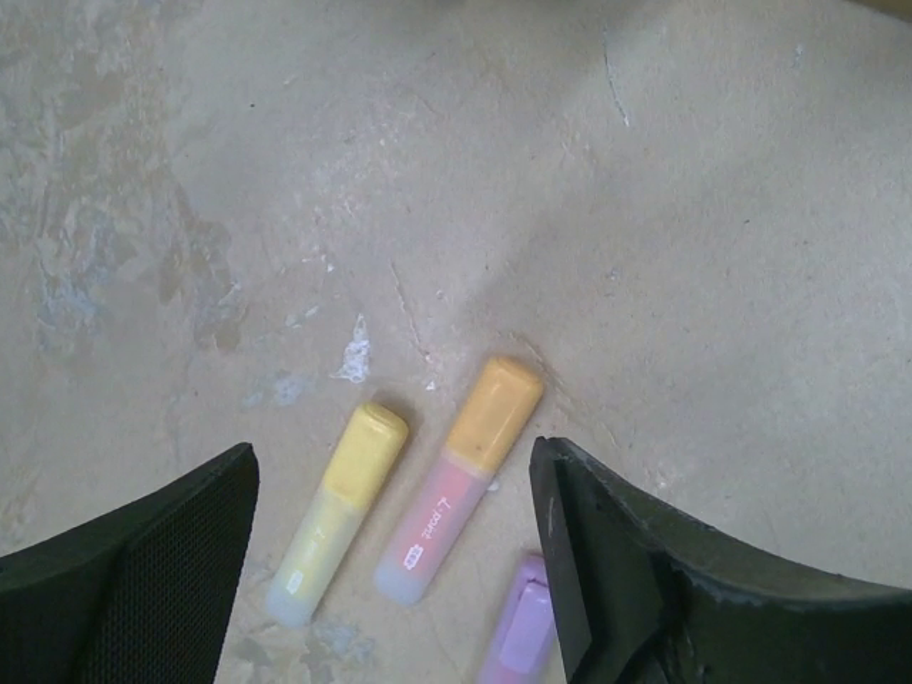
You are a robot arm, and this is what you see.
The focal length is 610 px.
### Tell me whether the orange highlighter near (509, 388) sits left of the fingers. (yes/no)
No

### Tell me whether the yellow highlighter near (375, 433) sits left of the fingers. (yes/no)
Yes

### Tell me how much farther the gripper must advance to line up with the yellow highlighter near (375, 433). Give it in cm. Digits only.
5.7

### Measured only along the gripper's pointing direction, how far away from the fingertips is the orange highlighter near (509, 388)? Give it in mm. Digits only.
59

